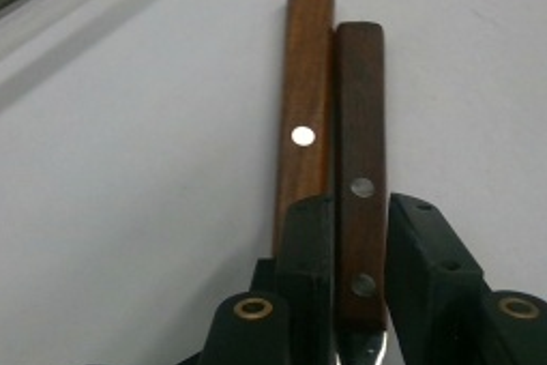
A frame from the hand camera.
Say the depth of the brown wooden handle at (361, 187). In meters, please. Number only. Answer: 0.096
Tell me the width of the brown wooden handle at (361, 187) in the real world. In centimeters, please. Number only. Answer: 1.0
